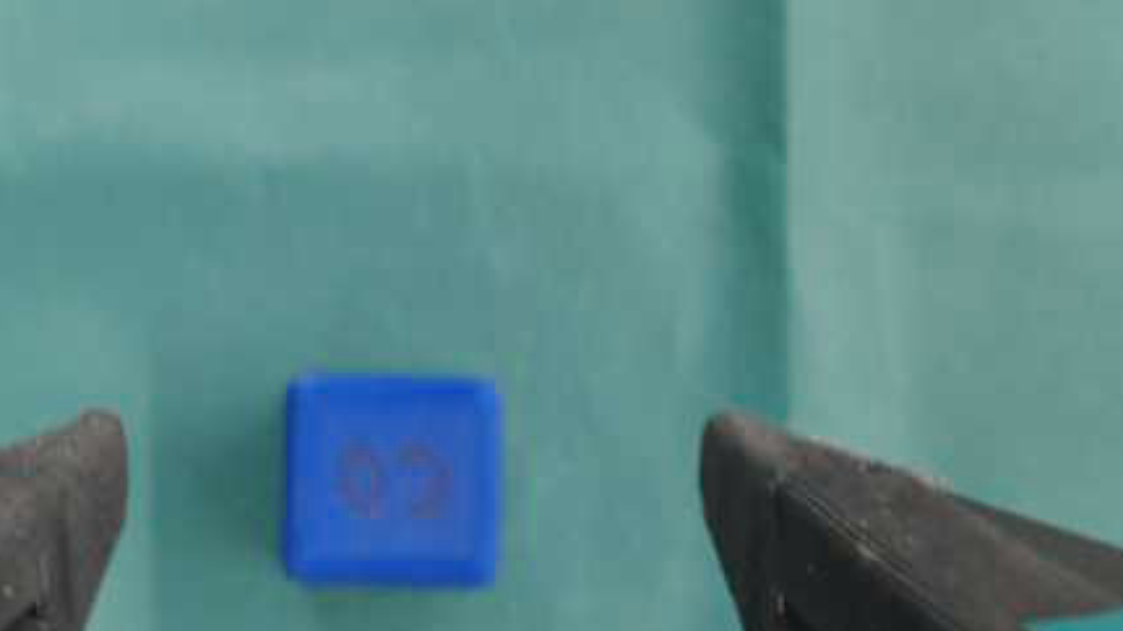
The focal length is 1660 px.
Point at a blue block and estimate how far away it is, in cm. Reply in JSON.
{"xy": [394, 481], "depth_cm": 30.0}
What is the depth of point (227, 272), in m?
0.345
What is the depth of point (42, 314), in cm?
34.3
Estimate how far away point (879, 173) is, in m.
0.348
